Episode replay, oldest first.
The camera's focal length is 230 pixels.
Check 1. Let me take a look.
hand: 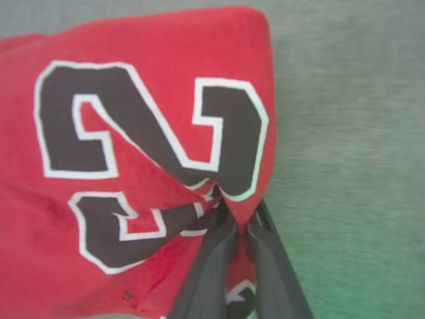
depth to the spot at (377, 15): 4.2 inches
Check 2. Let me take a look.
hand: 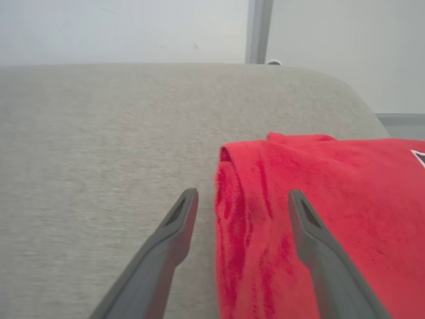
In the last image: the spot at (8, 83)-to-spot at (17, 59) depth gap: 5.5 inches
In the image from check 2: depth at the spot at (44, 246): 6.5 inches
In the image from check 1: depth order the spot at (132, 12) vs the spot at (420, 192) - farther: the spot at (132, 12)
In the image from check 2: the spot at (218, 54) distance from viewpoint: 18.5 inches
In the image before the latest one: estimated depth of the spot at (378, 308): 3.6 inches
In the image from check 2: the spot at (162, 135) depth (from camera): 9.3 inches
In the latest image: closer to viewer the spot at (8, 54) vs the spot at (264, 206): the spot at (264, 206)
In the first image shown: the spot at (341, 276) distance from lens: 3.8 inches
